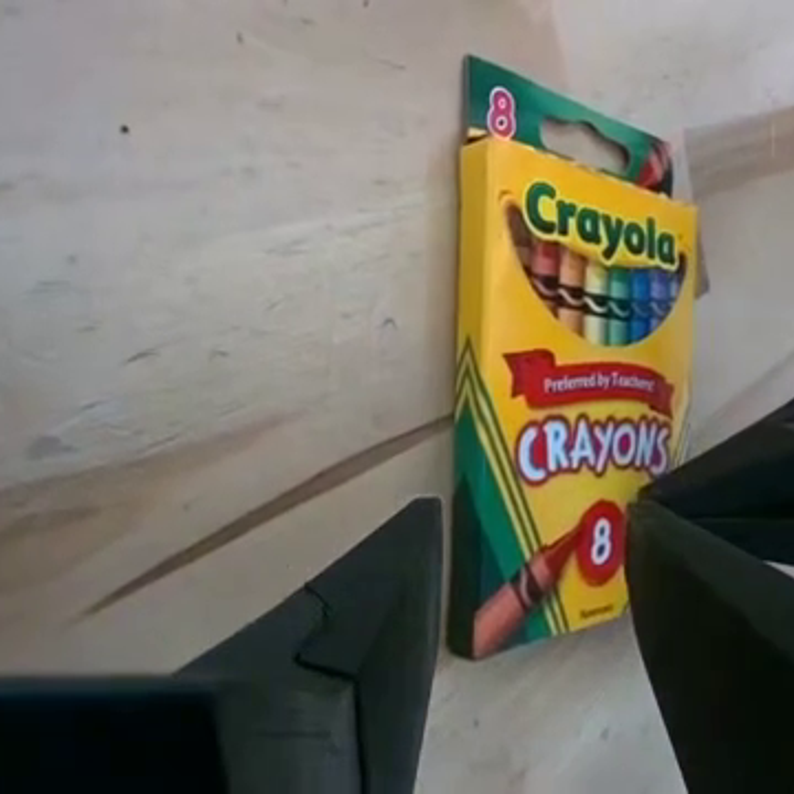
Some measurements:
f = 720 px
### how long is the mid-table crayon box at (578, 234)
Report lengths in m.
0.115 m

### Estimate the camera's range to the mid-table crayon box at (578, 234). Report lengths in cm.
14.6 cm

